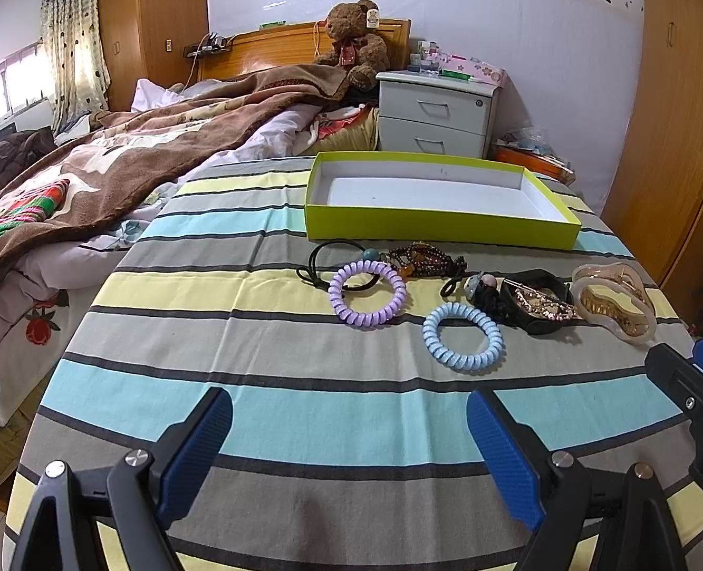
Operator: Please tell me whether the spot at pixel (356, 437) or the spot at pixel (530, 82) is farther from the camera.
Robot: The spot at pixel (530, 82).
Operator: I'd like to know how much farther the spot at pixel (334, 262) is than the spot at pixel (578, 453) from where the camera is.
Robot: 12.5 cm.
Operator: distance the spot at pixel (578, 453) and the spot at pixel (334, 262)
Robot: 22.3 cm.
